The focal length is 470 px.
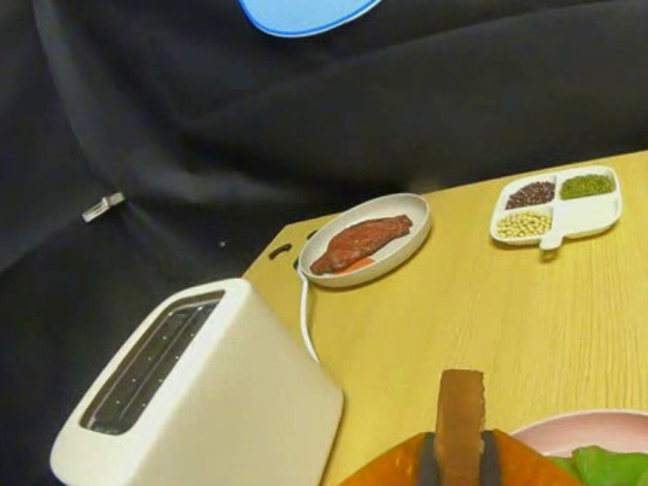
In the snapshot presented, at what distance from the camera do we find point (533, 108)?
596 mm

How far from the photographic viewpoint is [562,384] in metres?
0.282

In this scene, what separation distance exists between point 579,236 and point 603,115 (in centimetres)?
27.9

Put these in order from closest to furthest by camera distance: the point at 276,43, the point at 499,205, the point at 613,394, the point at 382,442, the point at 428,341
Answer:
the point at 613,394 → the point at 382,442 → the point at 428,341 → the point at 499,205 → the point at 276,43

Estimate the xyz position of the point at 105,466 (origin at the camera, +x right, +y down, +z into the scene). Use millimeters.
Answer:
(-127, 127, 199)

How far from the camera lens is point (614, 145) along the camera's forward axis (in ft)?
1.868

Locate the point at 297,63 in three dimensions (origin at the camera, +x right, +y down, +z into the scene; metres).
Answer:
(-0.061, -0.333, 0.719)

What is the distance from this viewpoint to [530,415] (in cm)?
27.2

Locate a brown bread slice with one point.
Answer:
(459, 422)

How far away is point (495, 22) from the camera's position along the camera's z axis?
1.788 ft

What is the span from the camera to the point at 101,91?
93.7cm

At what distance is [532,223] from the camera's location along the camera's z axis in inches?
18.29

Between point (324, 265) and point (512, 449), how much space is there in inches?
18.91

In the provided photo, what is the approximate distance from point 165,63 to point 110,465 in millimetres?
848

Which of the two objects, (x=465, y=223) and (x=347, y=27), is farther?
(x=347, y=27)

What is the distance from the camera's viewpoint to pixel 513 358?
32.7 cm

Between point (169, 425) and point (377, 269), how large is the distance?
0.342 m

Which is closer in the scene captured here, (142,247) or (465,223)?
(465,223)

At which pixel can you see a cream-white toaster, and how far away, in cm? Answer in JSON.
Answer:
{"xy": [215, 429], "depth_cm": 25.1}
